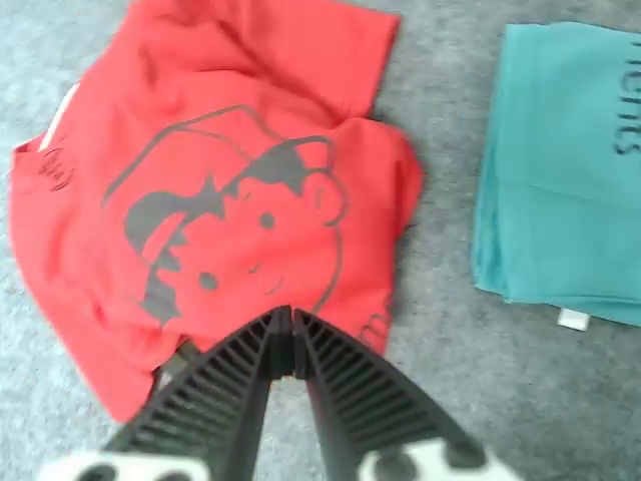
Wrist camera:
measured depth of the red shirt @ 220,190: 9.1 inches.
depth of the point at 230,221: 9.0 inches.
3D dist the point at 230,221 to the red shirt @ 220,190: 0.7 inches.
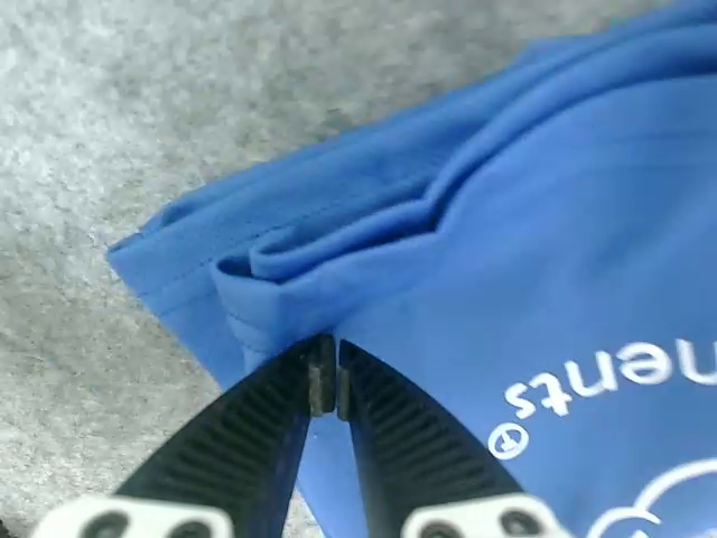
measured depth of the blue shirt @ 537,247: 5.0 inches.
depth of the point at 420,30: 4.4 inches.
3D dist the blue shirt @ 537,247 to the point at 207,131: 3.4 inches.
